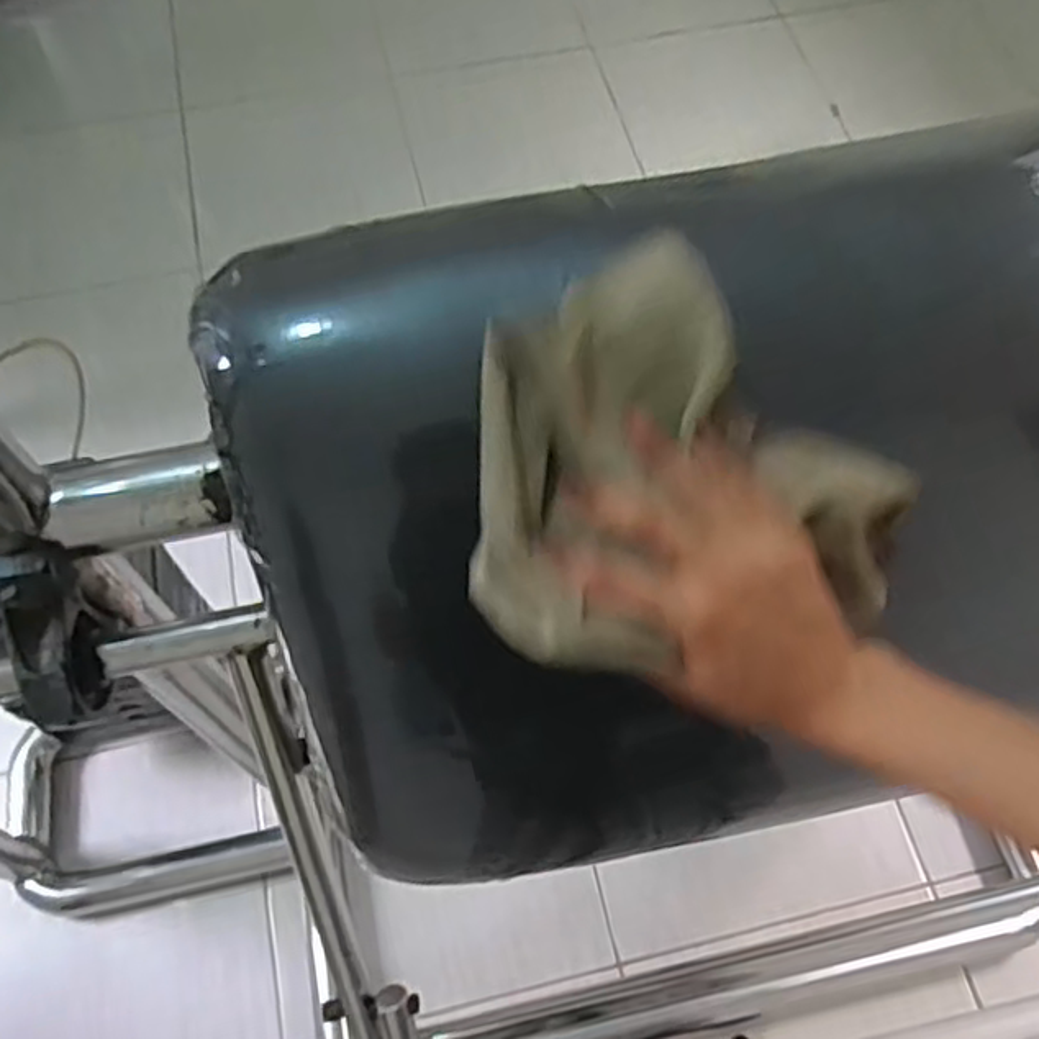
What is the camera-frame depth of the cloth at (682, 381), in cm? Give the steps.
Edge pixels: (479, 479), (918, 479)
Physical size parallel to the image plane ≈ 18.6 cm
Size in the image = 918 - 479 = 439 px
Focal length ≈ 960 px
Depth = focal length · physical size / size in the image = 960 · 18.6 / 439 = 40.7 cm
